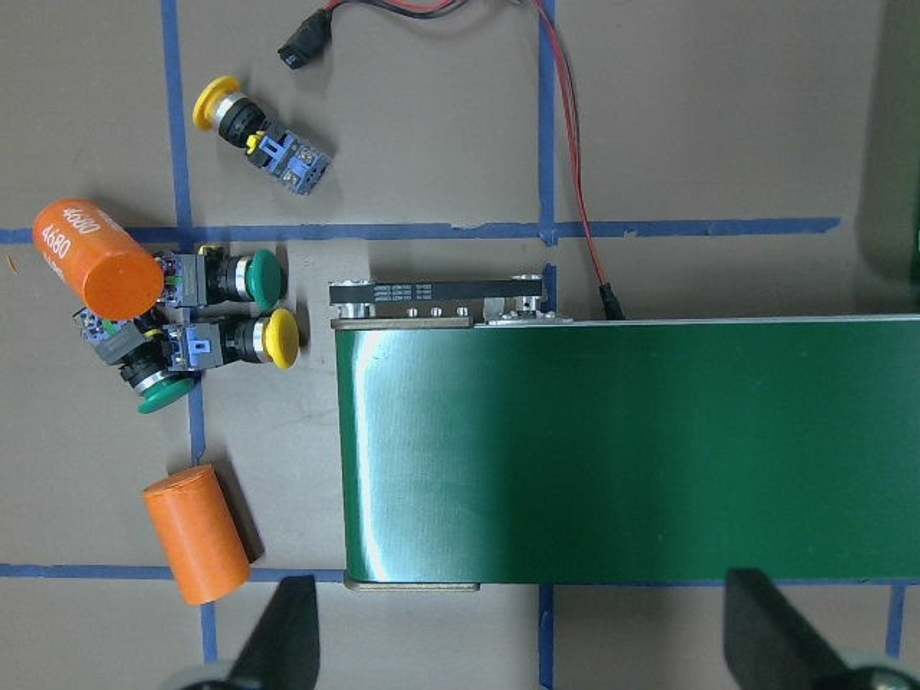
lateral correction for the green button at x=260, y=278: left
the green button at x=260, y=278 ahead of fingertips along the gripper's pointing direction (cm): 26.4
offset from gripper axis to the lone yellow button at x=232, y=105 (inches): 6.0 to the left and 6.9 up
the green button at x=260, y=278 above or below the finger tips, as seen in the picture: above
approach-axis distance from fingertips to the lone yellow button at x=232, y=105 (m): 0.259
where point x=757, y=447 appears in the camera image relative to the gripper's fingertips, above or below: above
